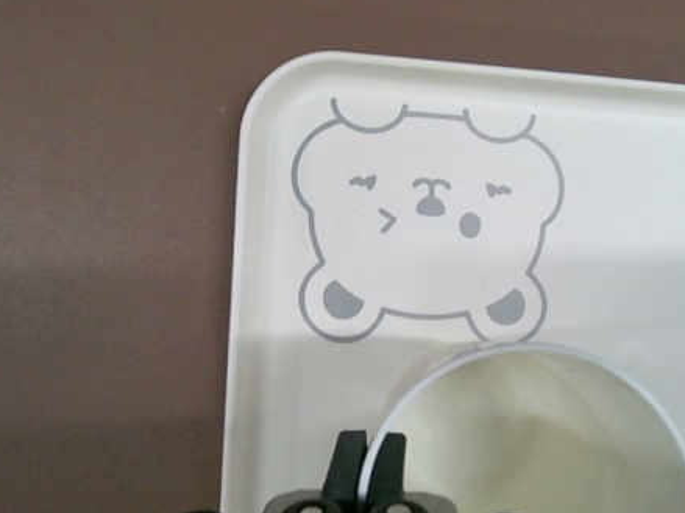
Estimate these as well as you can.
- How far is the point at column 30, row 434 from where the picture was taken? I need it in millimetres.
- 226 millimetres.
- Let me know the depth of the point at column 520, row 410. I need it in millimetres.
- 204 millimetres.
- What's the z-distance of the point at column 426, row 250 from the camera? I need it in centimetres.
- 22.6 centimetres.
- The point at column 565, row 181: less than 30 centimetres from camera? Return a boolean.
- True
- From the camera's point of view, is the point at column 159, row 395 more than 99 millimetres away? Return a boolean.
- True
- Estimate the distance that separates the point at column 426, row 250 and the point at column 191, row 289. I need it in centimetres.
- 8.8 centimetres.
